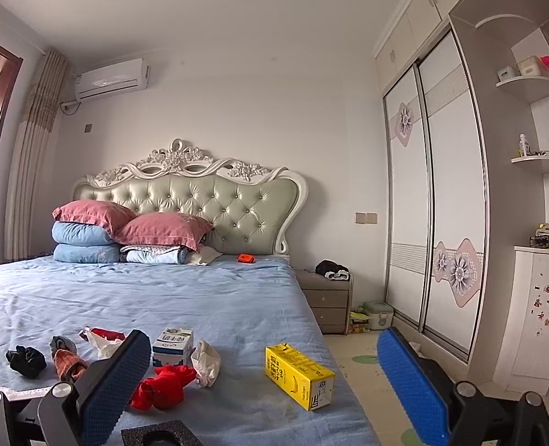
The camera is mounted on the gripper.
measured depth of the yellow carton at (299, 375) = 0.31 meters
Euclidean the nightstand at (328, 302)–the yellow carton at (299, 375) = 1.68 meters
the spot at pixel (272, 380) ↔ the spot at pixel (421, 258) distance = 1.71 meters
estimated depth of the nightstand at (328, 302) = 1.90 meters
